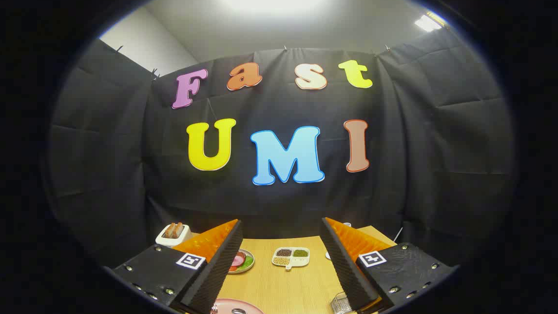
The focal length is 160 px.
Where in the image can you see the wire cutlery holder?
[340, 304]

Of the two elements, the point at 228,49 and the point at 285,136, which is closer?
the point at 285,136

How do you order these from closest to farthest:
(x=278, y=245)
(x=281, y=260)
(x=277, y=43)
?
(x=281, y=260) → (x=278, y=245) → (x=277, y=43)

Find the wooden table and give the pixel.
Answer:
(288, 288)

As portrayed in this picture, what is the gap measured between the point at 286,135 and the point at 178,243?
0.757 m

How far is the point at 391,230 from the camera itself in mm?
732

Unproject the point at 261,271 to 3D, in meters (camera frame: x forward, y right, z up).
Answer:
(0.483, -0.075, -0.533)

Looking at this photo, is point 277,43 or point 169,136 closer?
point 169,136

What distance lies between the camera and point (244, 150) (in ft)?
2.661

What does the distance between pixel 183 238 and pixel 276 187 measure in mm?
528

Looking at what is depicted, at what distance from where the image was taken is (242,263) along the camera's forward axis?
51.5 centimetres

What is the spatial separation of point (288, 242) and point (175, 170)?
799mm

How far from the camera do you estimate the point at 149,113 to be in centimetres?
82.9

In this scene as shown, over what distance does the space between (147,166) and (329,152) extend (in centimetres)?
115.3

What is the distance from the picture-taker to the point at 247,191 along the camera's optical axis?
802 mm

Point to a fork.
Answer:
(213, 311)

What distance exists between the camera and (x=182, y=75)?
2.762 ft

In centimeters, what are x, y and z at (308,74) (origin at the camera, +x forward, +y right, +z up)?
(83.2, 17.3, 57.1)

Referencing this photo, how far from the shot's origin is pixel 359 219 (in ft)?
2.589

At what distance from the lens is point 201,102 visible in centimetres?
82.8
